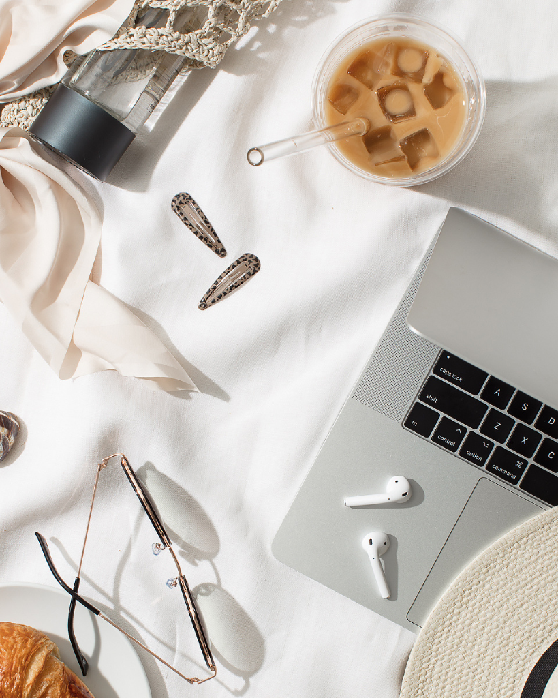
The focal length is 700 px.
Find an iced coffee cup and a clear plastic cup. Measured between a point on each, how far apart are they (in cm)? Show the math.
Iced coffee cup: pixel (400, 99), depth ≈ 38.9 cm
Clear plastic cup: pixel (430, 40), depth ≈ 40.9 cm
Offset across the image ≈ 4.7 cm
Depth offset = 40.9 − 38.9 = 2.0 cm
Total distance = √(offset across the image² + depth offset²) = √(4.7² + 2.0²) = 5.1 cm
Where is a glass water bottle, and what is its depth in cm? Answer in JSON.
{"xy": [110, 98], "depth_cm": 40.5}
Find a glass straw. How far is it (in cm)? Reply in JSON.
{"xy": [306, 140], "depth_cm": 39.3}
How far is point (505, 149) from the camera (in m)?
0.426
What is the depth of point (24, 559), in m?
0.427
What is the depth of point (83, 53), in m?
0.397
